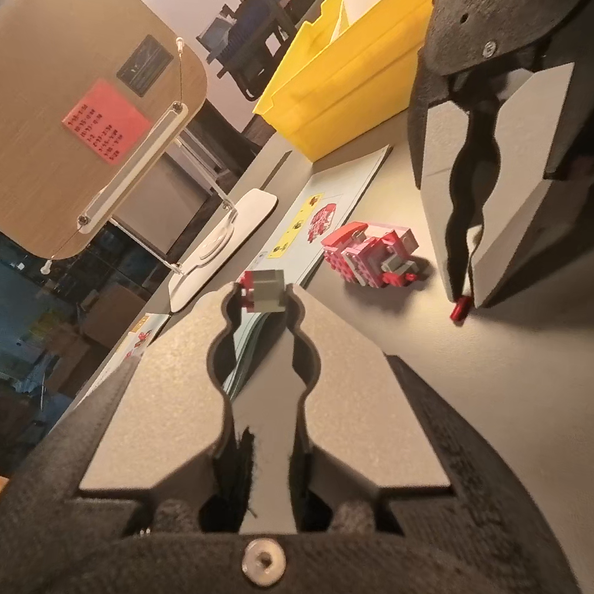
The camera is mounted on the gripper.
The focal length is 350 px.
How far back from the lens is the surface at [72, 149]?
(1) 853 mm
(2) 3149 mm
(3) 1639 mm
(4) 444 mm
4
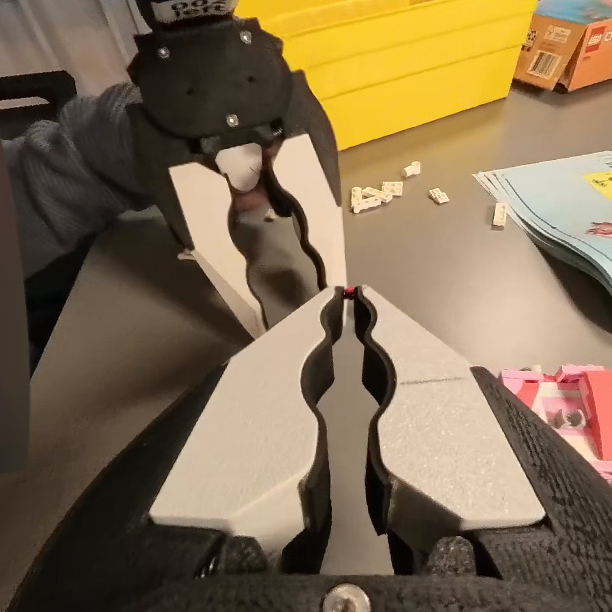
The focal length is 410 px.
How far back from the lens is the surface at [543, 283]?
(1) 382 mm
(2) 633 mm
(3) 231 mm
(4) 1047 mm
3
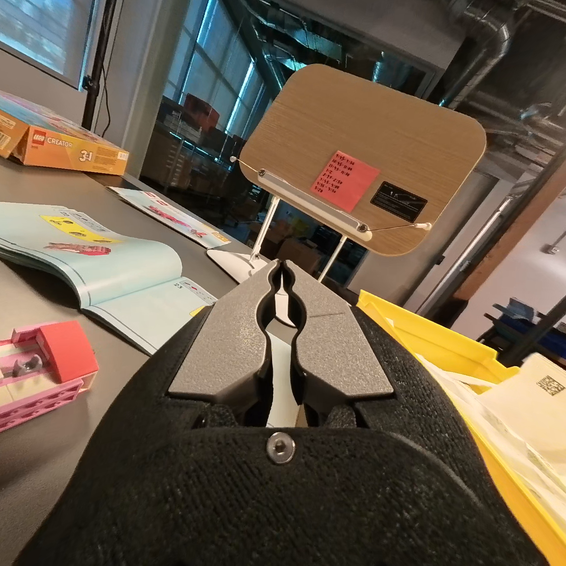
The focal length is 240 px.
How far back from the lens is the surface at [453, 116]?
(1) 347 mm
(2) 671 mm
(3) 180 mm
1
